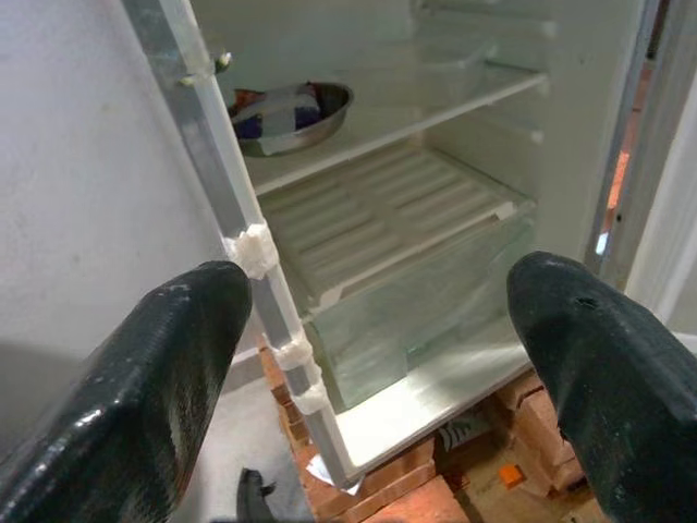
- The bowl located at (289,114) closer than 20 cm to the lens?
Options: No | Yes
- No
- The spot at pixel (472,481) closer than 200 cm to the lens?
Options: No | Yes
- Yes
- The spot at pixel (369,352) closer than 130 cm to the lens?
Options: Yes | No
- Yes
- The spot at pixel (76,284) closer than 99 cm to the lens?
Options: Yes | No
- Yes
